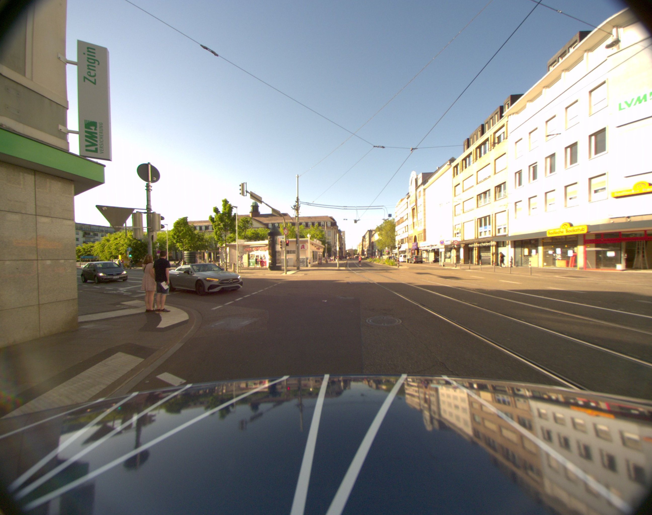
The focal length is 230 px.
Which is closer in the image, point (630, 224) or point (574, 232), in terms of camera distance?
point (630, 224)

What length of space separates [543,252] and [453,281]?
1352cm

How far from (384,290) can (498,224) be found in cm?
2432

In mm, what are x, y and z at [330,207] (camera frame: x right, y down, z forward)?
(372, -6020, 26323)

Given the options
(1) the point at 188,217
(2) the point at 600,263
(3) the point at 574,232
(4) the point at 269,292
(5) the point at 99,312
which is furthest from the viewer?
(1) the point at 188,217

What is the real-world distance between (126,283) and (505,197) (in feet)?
120

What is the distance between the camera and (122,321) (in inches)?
251

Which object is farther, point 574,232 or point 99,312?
point 574,232

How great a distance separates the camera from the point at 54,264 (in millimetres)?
4700

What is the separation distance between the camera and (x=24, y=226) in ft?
14.0

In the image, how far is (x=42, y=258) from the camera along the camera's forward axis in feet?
14.8

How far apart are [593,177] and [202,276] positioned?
2560 cm

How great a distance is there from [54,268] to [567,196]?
28488 mm

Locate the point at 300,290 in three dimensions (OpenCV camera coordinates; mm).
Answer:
(-1310, 1503, 11183)

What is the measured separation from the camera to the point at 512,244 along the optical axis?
78.9 ft

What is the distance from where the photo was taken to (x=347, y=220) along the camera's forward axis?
2590cm

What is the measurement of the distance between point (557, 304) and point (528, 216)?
778 inches

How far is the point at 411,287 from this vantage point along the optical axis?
11.1 meters

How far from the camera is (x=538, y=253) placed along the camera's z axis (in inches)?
819

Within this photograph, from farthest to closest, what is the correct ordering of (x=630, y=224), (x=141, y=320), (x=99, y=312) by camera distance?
(x=630, y=224), (x=99, y=312), (x=141, y=320)

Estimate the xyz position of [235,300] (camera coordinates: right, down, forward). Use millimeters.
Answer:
(-3644, 1620, 9106)

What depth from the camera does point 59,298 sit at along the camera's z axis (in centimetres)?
478

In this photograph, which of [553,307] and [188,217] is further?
[188,217]
